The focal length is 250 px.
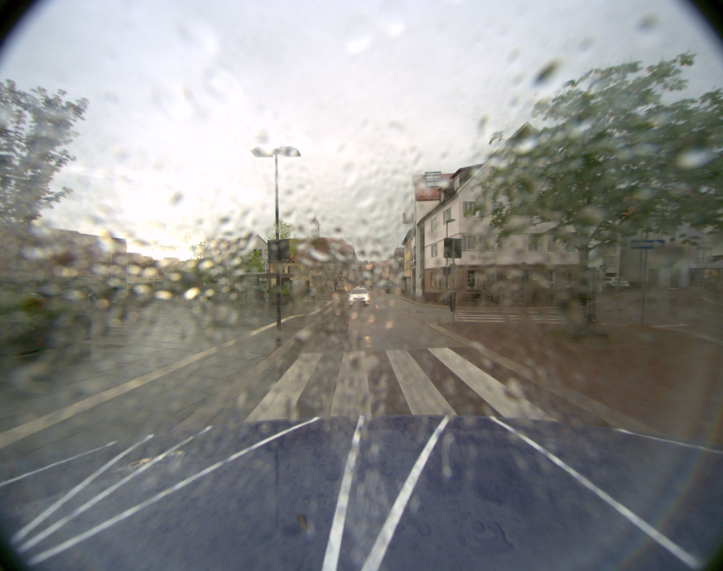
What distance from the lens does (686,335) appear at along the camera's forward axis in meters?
7.75

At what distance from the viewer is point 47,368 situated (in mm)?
5210

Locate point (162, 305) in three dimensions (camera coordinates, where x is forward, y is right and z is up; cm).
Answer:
(2147, -1695, -150)

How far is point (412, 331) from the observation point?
983cm

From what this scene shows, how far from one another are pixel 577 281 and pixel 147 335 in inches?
529

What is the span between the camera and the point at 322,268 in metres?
44.7

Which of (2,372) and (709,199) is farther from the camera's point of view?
(2,372)

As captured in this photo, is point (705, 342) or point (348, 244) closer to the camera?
point (705, 342)

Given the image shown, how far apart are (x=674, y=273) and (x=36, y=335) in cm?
5760

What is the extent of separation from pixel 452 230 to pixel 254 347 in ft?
59.1

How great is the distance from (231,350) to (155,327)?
6343mm

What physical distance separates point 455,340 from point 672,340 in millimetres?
5695

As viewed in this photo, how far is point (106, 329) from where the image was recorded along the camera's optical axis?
9.81 m

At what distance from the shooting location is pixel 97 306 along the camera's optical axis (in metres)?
21.3

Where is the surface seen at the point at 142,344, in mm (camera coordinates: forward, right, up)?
(7247, -6305, -1606)

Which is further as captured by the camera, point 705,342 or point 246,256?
point 246,256

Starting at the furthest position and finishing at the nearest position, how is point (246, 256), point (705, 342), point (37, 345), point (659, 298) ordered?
point (246, 256), point (659, 298), point (705, 342), point (37, 345)

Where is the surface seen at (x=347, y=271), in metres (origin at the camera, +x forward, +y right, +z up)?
(42.58, -2.67, 2.87)

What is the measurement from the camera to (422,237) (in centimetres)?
3112

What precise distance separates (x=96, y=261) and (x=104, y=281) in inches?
242

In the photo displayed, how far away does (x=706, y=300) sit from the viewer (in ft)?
68.2

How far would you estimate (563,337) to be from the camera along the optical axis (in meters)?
6.95

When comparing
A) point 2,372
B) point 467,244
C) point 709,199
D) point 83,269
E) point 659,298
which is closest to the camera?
point 709,199
